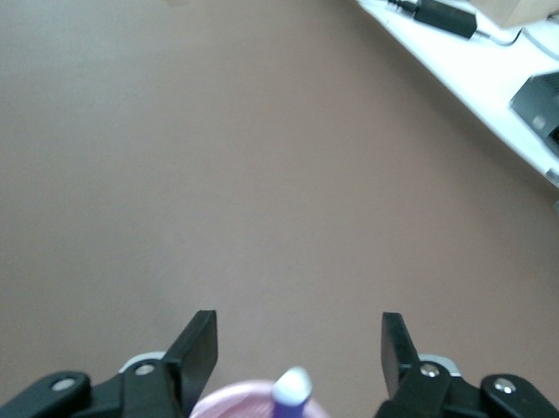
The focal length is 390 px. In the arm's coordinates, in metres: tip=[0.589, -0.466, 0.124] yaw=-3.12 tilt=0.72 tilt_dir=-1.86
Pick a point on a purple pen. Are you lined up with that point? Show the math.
Purple pen: pixel (292, 391)
Spot straight below the gripper: (262, 374)
Offset right in the image ≈ 0.011 m
Offset up in the image ≈ -0.016 m
Image right, in the arm's axes = (cos(yaw), sin(yaw)) = (cos(-3.12), sin(-3.12)) = (-1.000, -0.022)
Image up, in the arm's axes = (-sin(yaw), cos(yaw)) = (0.022, -1.000)
Move = offset right × image right + offset up × image up = 0.011 × (-1.000, -0.022) + (-0.016) × (0.022, -1.000) = (-0.011, 0.016) m
Target = tip + move = (0.589, -0.466) + (-0.011, 0.016) = (0.578, -0.450) m
Distance to move = √((-0.011)² + 0.016²) = 0.019 m
Lined up (within 0.02 m)? 0.019 < 0.02, so yes
